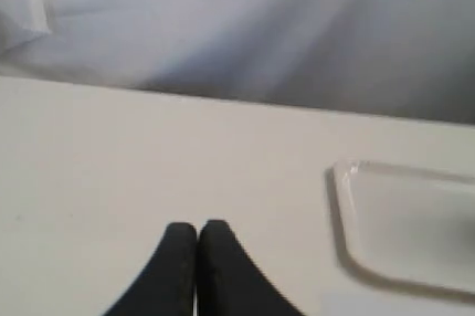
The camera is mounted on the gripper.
Counting only the direction the gripper points, the tray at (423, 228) is ahead of the jaw tips by 338 millimetres.
The side-to-side move that centers the gripper on the tray is 207 millimetres right.
